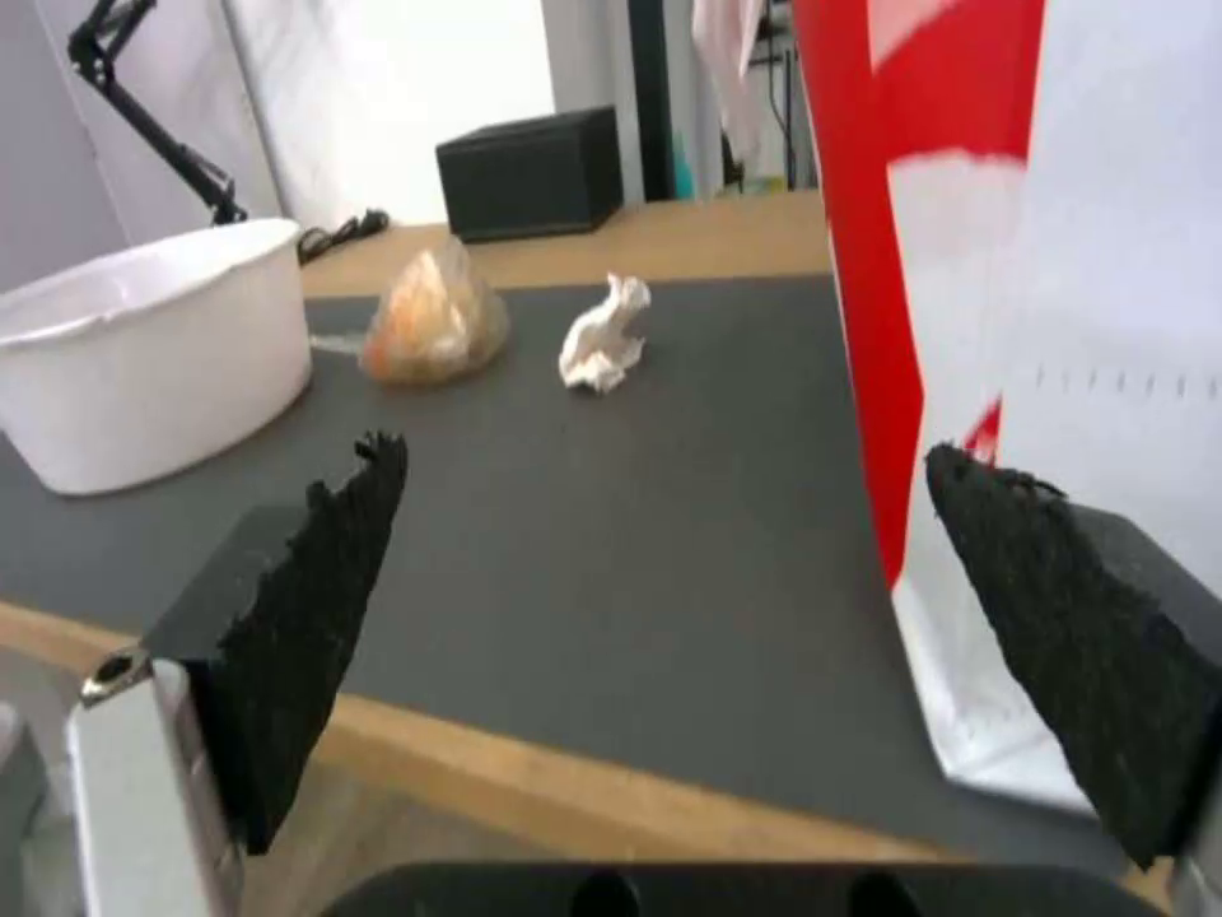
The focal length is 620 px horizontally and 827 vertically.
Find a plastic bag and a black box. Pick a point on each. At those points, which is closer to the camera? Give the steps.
Plastic bag: pixel (439, 326), depth ~ 45.6 cm
Black box: pixel (541, 176), depth ~ 74.2 cm
Compare the depths: 45.6 < 74.2
Closer: plastic bag
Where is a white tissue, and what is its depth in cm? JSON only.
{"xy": [600, 354], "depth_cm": 42.4}
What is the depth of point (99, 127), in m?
1.13
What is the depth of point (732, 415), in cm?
37.8
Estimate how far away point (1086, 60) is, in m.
0.13
